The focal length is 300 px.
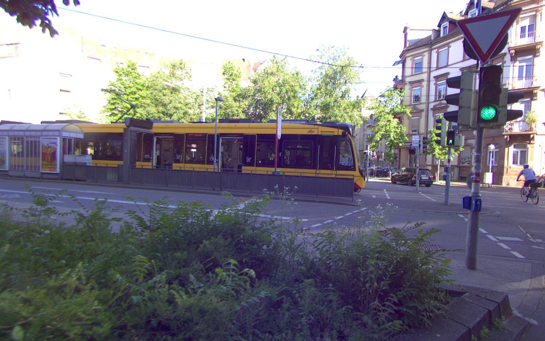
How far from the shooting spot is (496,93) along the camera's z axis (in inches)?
178

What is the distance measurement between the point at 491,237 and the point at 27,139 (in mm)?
21355

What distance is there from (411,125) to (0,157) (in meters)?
39.3

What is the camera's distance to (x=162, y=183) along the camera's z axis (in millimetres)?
14354

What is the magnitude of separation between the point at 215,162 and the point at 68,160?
788 cm

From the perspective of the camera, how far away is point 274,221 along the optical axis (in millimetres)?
7557

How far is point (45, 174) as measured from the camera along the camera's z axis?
1652cm

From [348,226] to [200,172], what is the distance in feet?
26.6

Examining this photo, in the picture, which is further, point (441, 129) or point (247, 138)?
point (247, 138)

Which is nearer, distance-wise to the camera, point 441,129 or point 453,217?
point 453,217

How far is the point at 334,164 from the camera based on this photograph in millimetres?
13833

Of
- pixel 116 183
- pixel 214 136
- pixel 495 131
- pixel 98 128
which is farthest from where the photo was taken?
pixel 495 131

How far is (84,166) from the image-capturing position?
51.3ft

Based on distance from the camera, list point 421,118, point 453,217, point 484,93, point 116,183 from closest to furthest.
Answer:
point 484,93 → point 453,217 → point 116,183 → point 421,118

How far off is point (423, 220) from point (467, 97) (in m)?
4.43

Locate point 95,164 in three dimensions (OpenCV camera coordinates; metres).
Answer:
(-8.95, -0.31, 15.33)

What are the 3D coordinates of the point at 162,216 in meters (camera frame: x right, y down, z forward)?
(-2.64, 1.06, 7.22)

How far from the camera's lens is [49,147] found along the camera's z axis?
16257 millimetres

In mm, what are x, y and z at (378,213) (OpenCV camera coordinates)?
(3196, 1255, 8932)

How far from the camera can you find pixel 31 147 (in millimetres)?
16755

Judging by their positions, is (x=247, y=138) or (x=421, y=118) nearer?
(x=247, y=138)

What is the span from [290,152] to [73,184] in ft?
34.7

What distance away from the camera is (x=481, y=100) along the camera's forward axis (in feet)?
14.5
